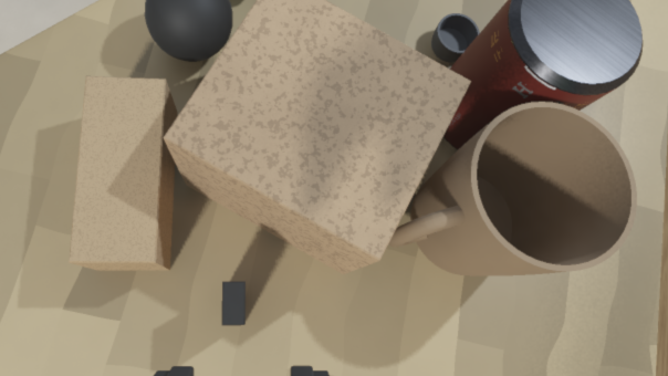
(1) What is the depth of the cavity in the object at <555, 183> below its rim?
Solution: About 9.8 centimetres.
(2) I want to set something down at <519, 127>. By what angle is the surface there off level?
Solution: About 88 deg.
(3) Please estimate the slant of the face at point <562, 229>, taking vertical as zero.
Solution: About 3 deg.
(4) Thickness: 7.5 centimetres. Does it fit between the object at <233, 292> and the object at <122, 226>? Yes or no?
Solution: No.
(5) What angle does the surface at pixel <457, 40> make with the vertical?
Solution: About 89 deg.
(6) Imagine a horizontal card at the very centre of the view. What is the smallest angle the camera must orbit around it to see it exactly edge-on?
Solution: About 72 deg.
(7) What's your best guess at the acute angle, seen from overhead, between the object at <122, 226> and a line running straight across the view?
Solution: About 88 deg.
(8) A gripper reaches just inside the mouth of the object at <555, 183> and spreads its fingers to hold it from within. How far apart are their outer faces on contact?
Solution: About 8.0 centimetres.
